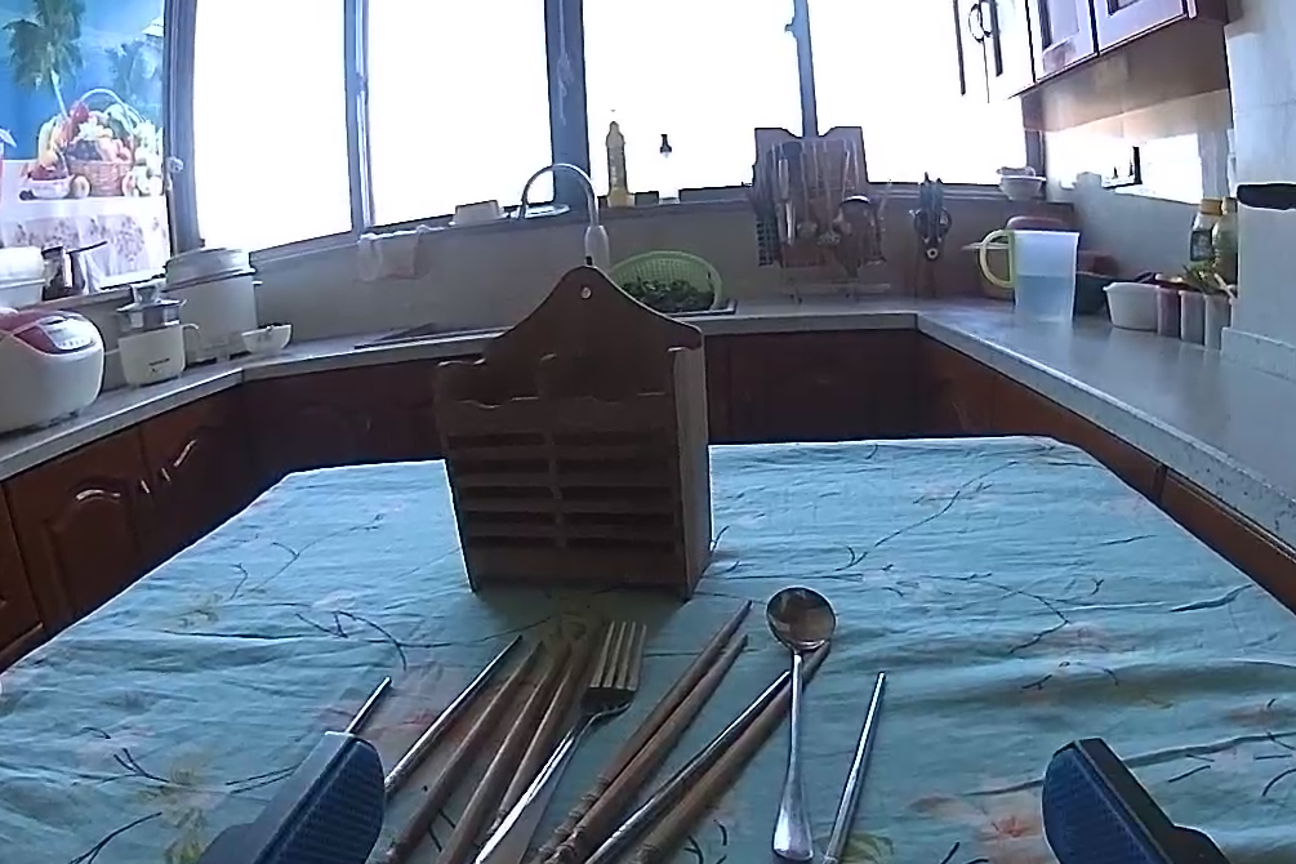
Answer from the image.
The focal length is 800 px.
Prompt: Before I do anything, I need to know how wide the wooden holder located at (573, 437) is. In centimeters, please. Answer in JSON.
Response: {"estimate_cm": 15.0}

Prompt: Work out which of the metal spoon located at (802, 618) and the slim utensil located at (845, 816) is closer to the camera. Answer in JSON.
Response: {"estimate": "slim utensil"}

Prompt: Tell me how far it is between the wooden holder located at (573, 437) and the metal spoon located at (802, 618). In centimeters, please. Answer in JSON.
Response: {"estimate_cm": 15.1}

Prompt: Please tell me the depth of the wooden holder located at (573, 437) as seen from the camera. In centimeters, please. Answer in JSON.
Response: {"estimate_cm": 41.1}

